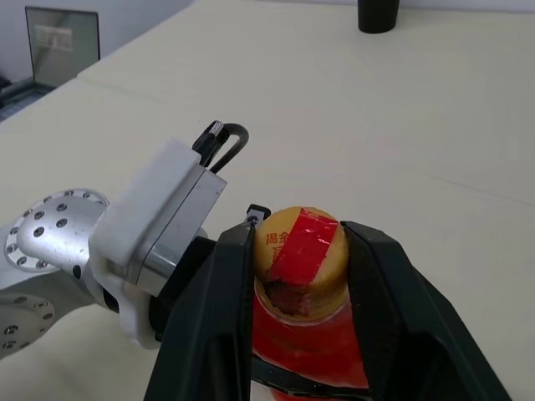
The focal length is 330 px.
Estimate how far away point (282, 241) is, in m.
0.088
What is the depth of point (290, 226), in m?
0.090
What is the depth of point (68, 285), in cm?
17.9
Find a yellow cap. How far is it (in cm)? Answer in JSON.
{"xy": [300, 246], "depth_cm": 8.6}
